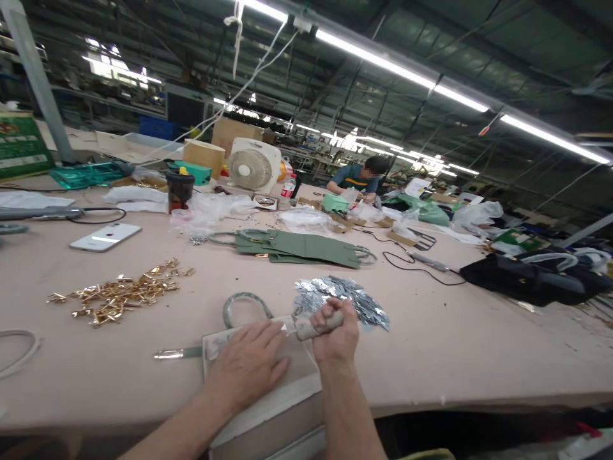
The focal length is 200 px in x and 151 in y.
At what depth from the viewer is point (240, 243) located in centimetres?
65.3

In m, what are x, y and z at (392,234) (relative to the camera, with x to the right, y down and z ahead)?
(0.508, 0.034, 1.201)

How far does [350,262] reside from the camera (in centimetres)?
75.1

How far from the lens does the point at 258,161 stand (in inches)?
41.25

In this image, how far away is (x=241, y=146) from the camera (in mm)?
1061

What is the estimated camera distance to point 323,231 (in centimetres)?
93.8

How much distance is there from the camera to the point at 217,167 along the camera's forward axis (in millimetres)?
1184

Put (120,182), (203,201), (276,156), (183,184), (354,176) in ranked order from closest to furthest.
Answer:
(183,184) → (203,201) → (120,182) → (276,156) → (354,176)

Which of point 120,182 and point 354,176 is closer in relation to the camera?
point 120,182

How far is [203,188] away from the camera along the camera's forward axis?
1.02 m

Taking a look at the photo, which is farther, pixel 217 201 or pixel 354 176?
pixel 354 176

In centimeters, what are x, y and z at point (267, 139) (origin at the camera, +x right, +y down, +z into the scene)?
(-86.7, -269.1, 441.1)

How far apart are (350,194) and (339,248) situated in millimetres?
605

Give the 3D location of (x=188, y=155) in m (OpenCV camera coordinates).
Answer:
(-0.651, -0.543, 1.072)

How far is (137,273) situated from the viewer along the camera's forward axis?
0.45 m

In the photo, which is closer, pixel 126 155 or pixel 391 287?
pixel 391 287

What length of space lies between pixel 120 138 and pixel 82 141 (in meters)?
0.24

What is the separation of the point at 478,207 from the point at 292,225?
7.474 ft

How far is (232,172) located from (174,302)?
992mm

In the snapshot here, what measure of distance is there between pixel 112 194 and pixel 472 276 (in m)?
1.61

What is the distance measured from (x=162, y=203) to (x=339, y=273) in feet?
2.35

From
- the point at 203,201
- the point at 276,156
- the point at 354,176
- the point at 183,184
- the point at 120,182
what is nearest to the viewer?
the point at 183,184

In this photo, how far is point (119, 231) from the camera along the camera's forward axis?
551mm
